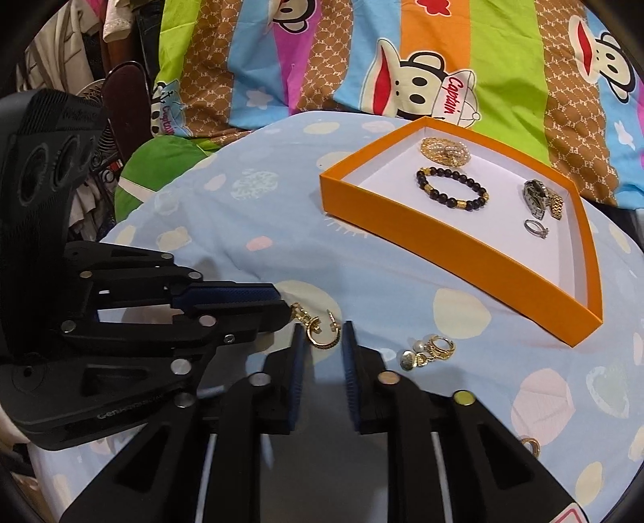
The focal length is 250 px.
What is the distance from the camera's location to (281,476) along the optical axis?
3.30 inches

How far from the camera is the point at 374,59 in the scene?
1.102 feet

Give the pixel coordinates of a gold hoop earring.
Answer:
(322, 332)

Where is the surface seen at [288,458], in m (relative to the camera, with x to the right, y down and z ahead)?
(-0.016, 0.086, 0.090)

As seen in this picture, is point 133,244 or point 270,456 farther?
point 133,244

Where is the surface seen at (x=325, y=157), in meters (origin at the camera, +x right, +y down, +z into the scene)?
(0.003, -0.123, 0.252)

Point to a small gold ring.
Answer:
(533, 444)

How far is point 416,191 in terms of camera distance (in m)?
0.197

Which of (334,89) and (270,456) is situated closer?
(270,456)

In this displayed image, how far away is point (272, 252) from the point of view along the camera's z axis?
0.559 ft

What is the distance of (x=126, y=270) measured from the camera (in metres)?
0.100

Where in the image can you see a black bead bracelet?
(451, 189)

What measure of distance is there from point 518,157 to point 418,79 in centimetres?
23.1

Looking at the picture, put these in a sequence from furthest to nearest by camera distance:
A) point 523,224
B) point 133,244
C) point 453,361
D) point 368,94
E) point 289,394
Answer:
point 368,94 > point 133,244 > point 523,224 > point 453,361 > point 289,394

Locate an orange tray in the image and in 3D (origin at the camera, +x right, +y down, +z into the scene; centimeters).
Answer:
[463,246], at (7.6, -1.3, 12.0)

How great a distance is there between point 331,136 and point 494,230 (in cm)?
23.0

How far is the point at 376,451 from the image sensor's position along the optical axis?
8.8 cm

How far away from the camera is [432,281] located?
13.9 centimetres

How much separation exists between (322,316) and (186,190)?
0.234 meters

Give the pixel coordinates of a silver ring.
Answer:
(535, 229)

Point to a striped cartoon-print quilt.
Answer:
[403,52]

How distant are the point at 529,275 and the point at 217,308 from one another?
0.513ft

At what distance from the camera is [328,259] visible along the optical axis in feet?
0.525
